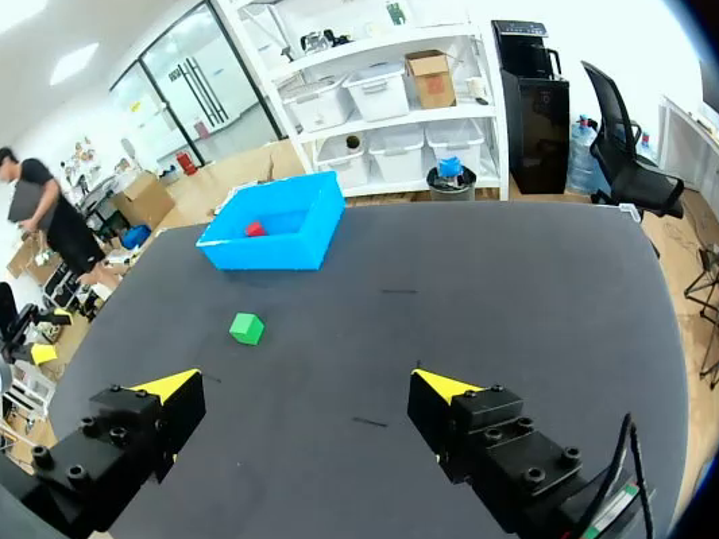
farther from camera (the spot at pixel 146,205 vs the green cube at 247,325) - the spot at pixel 146,205
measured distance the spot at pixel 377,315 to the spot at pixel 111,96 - 524.6 centimetres
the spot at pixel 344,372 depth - 29.3 centimetres
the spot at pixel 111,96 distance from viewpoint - 254.6 centimetres
